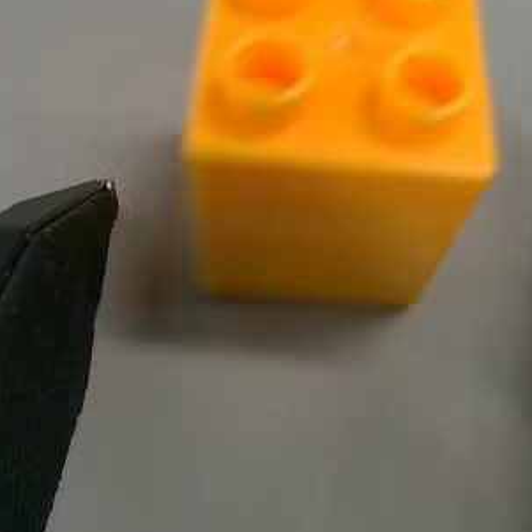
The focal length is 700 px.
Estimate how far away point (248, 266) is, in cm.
8.9
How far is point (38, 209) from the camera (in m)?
0.082
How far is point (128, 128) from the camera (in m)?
0.110
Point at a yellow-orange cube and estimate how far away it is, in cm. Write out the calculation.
Position in the image: (342, 136)
Opposite edges: (192, 108), (494, 125)
Size in the image = sqrt((494 - 192)^2 + (125 - 108)^2) = 302 px
Real size: about 3.2 cm
Depth = focal length * real size / size in the image = 700 * 3.2 / 302 = 7.4 cm
